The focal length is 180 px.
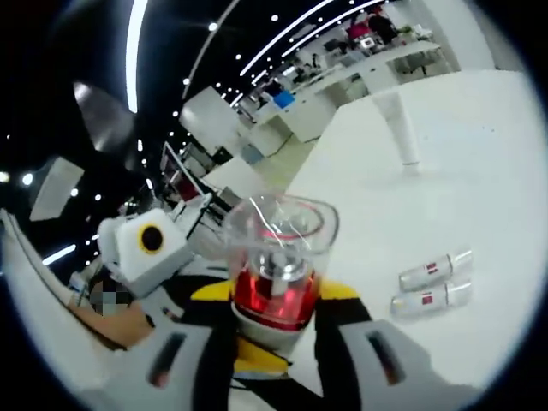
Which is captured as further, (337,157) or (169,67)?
(169,67)

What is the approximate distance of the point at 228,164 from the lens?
2.026 meters

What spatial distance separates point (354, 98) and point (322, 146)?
11.251ft

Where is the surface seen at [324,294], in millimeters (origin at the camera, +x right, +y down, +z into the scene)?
(27, 51, 88)

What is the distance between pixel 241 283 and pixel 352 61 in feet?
11.580

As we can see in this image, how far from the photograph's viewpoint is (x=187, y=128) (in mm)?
4310

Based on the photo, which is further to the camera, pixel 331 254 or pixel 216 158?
pixel 216 158

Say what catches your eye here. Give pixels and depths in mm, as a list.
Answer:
- tall white tube (400, 129): 251 mm

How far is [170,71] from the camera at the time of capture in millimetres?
2234

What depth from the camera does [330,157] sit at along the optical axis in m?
0.603

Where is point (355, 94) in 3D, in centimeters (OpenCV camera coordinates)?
(178.4, -241.6, 314.5)

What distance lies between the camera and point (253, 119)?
355.9cm

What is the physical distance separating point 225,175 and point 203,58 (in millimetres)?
3030

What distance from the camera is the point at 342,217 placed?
1.256ft

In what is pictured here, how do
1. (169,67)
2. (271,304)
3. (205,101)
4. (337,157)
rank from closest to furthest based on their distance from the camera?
(271,304), (337,157), (169,67), (205,101)

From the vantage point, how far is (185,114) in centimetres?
388.1

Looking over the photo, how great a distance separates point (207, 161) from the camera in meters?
4.805

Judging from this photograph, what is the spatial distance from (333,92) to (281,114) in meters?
0.998
